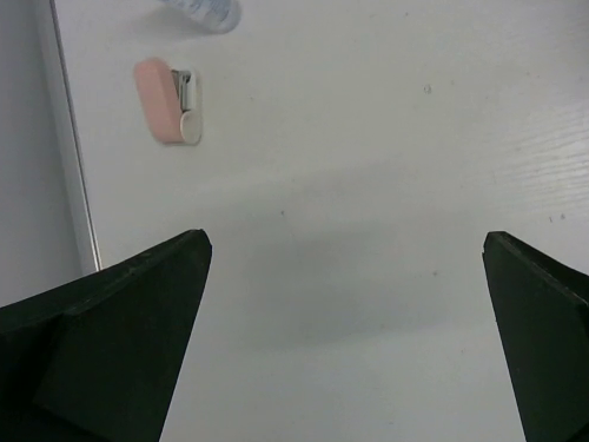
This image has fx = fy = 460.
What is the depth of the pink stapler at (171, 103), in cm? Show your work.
Physical size ≈ 6.1 cm
Endpoints: (162, 60), (180, 143)
Size in pixels = √((180 - 162)² + (143 - 60)²) = 85 px
Distance from the camera = focal length · physical size / size in pixels = 460 · 6.1 / 85 = 33.0 cm
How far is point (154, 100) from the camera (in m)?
0.33
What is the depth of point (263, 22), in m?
0.36
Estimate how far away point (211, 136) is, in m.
0.37
